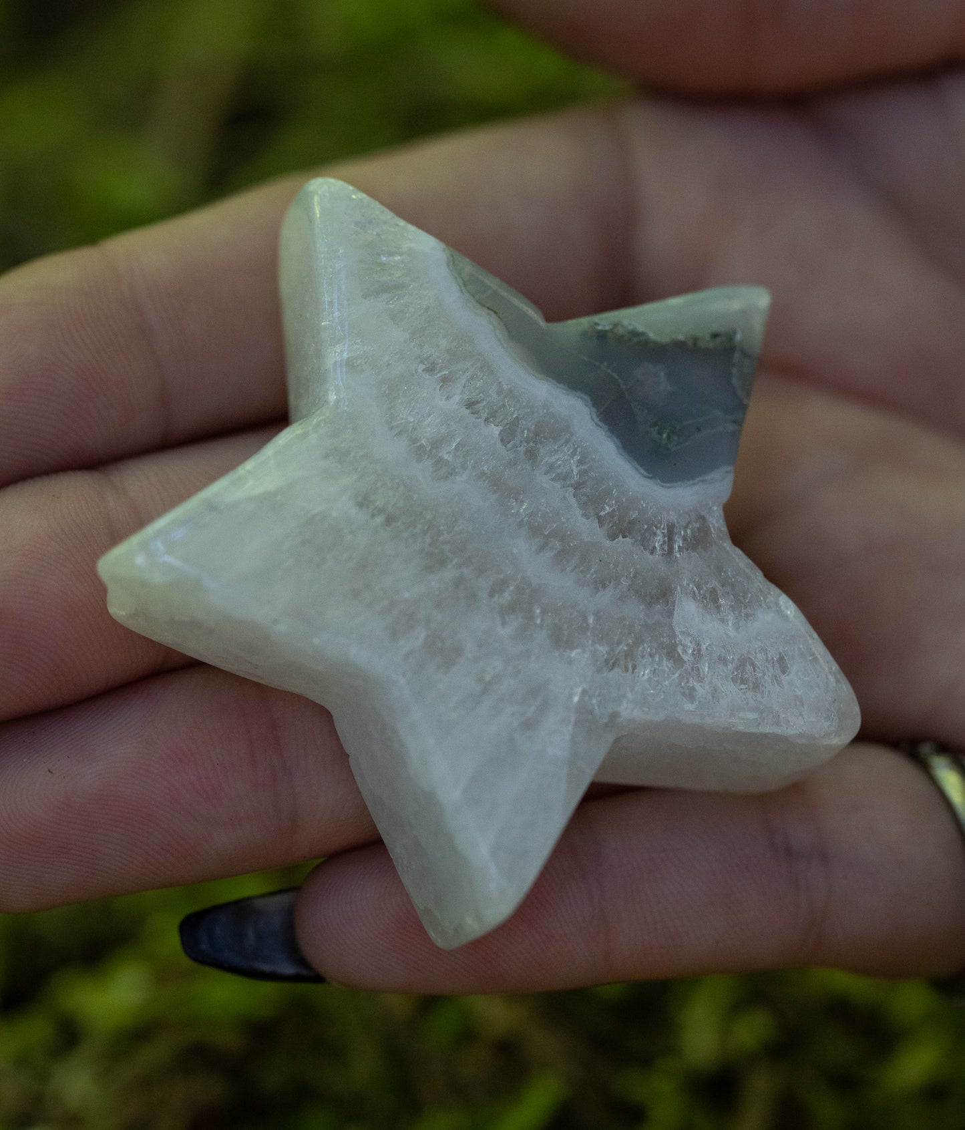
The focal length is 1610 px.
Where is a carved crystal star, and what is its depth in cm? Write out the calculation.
Position in the image: (495, 558)
Edge pixels: (280, 253), (738, 790)
Size in the image = sqrt((738 - 280)**2 + (790 - 253)**2) = 706 px
Physical size ~ 5.7 cm
Depth = focal length * physical size / size in the image = 1610 * 5.7 / 706 = 13.0 cm
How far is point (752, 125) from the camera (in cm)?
17.1
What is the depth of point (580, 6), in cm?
16.2
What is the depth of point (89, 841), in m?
0.130
